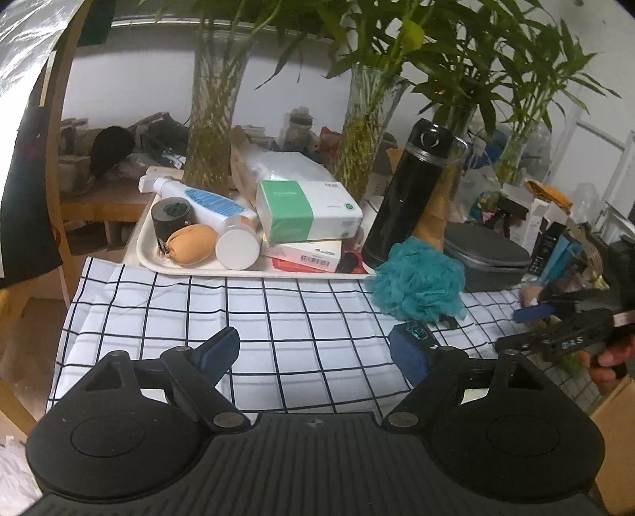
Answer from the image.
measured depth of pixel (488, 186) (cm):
61.7
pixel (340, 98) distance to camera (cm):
88.5
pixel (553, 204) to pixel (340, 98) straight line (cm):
74.1
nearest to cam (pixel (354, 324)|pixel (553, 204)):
pixel (354, 324)
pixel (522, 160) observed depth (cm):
101.5
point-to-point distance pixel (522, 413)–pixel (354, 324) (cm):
30.4
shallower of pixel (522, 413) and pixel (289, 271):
pixel (522, 413)
